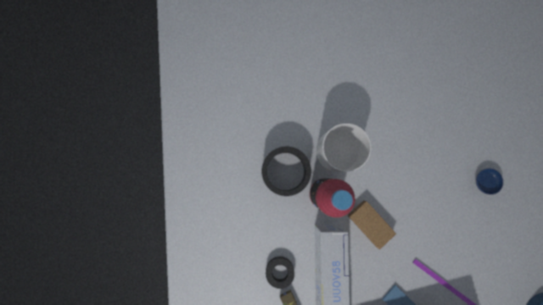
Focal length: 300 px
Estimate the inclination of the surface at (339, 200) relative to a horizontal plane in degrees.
0
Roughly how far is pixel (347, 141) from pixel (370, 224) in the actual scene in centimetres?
17.3
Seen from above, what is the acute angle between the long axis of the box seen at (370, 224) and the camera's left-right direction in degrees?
48
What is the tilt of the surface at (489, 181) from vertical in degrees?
90
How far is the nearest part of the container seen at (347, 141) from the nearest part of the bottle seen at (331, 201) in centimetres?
1.7
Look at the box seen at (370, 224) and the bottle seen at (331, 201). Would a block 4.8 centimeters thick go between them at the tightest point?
no
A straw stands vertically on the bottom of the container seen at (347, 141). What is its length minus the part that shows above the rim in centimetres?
7.4
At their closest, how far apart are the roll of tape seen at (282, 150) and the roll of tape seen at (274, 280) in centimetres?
12.4
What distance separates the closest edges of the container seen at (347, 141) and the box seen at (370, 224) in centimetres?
7.0
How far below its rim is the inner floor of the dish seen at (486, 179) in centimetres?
1.1
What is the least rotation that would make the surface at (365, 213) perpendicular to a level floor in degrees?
90
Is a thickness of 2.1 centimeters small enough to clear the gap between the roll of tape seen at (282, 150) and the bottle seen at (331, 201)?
no
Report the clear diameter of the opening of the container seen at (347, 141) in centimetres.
8.5
